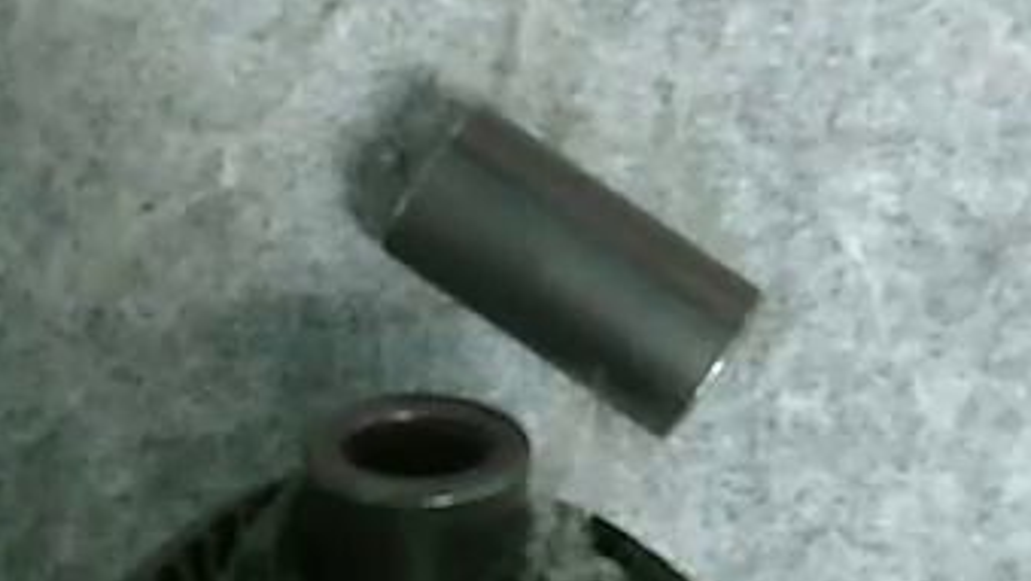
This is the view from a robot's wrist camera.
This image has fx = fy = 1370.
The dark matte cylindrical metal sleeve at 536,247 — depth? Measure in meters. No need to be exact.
That's 0.13 meters.
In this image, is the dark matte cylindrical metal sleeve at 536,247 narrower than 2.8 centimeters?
Yes.
